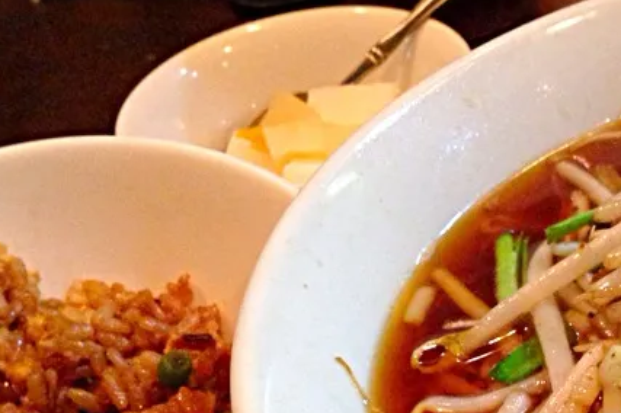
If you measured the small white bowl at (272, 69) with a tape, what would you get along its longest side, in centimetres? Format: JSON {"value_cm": 9.9}
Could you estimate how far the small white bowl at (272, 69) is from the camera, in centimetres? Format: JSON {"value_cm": 47.2}
